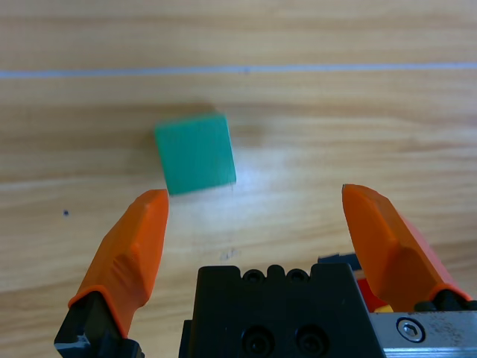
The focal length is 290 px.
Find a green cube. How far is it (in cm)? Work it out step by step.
Location: (195, 153)
Edges: (189, 118), (203, 190)
Span in the image = √((203 − 189)² + (190 − 118)²) = 73 px
Physical span ≈ 4.1 cm
Depth = focal length × physical span / span in the image = 290 × 4.1 / 73 = 16.3 cm
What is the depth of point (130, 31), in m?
0.175
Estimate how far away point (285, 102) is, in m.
0.206
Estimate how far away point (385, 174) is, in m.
0.241
